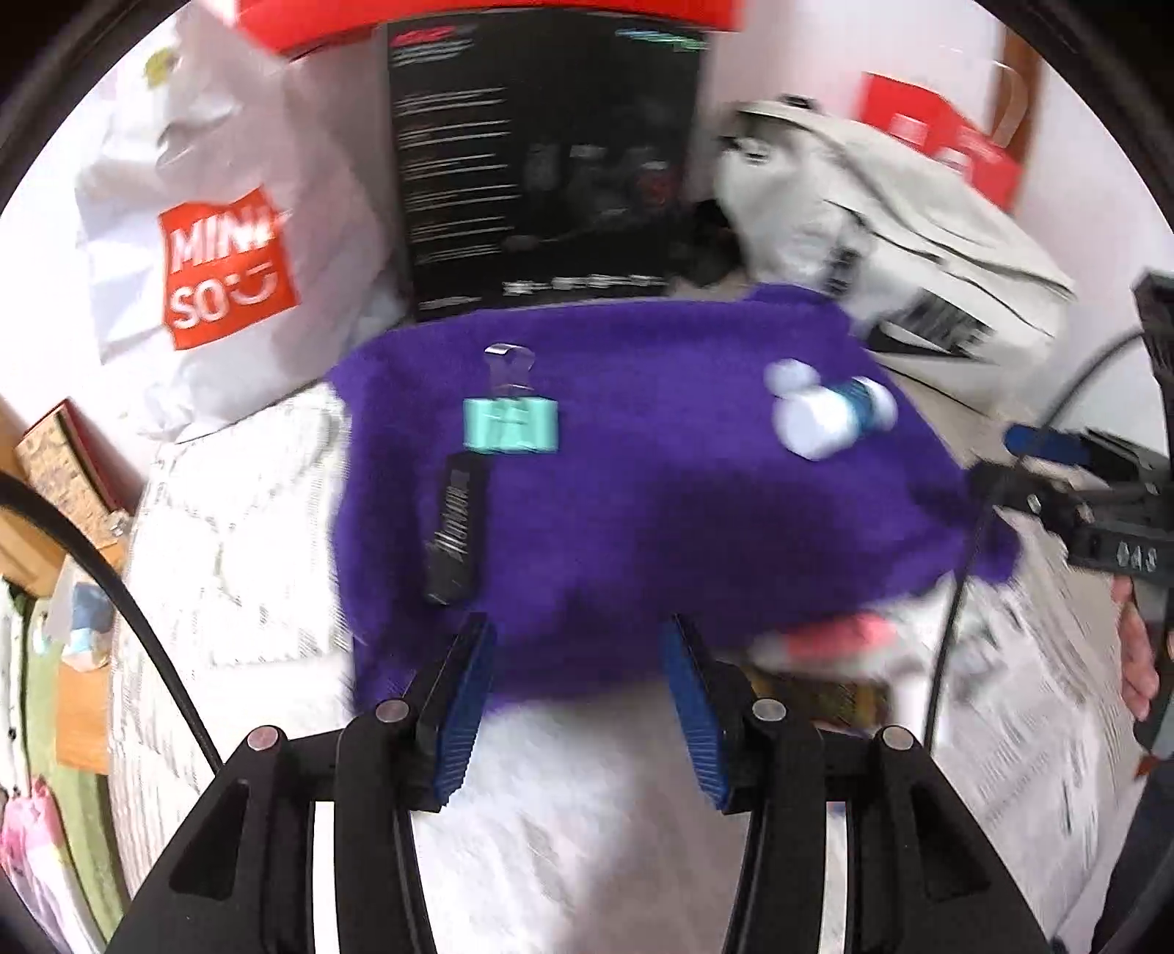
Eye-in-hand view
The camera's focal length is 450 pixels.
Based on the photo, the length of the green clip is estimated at 5 cm.
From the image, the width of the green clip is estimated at 3 cm.
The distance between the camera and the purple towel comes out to 22 cm.
